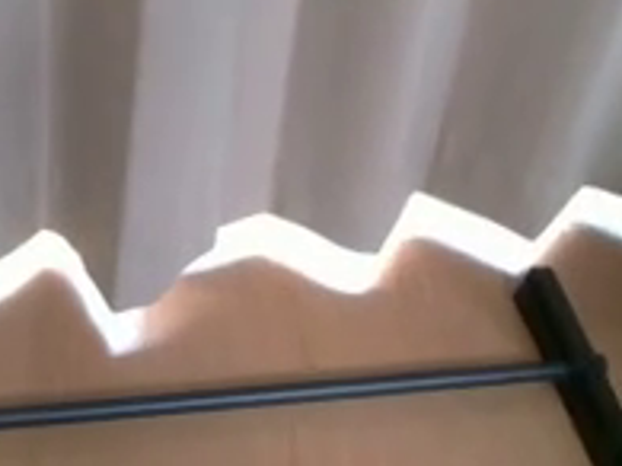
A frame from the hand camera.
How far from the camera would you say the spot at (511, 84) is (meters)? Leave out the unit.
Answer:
1.010
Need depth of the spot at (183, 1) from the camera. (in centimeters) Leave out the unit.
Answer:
76.5
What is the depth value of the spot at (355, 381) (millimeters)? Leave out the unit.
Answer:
1001
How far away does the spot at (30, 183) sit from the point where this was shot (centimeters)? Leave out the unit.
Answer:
94.9
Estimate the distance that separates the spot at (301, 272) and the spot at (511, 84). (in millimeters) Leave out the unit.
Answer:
285
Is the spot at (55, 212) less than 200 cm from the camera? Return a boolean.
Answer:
True
